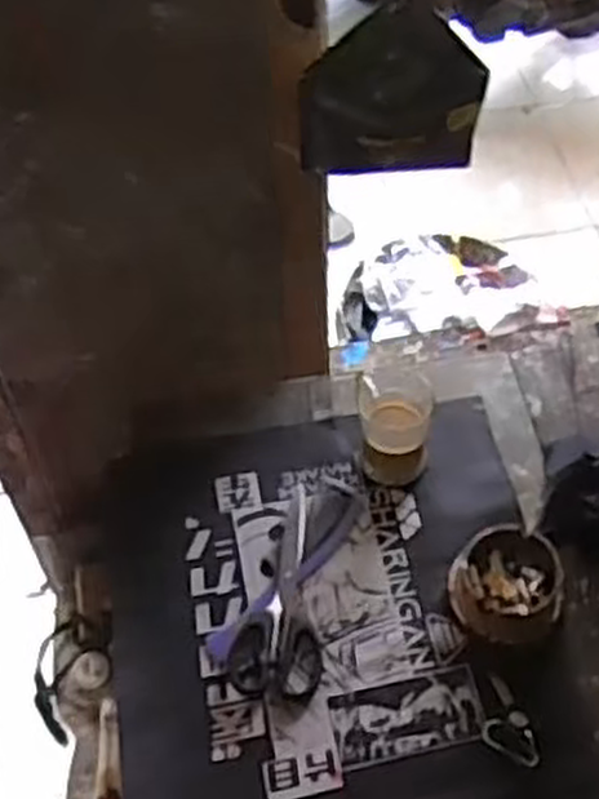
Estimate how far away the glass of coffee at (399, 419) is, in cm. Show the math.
Edges: (394, 367), (398, 487)
Real span ≈ 11.1 cm
Span in the image = √((398 − 394)² + (487 − 367)²) = 120 px
Focal length ≈ 1020 px
Distance from the camera = focal length × real span ÷ span in the image = 1020 × 11.1 ÷ 120 = 94.3 cm
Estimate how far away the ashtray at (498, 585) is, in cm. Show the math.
Edges: (508, 523), (508, 646)
Real span ≈ 10.5 cm
Span in the image = 646 − 523 = 123 px
Distance from the camera = focal length × real span ÷ span in the image = 1020 × 10.5 ÷ 123 = 87.1 cm
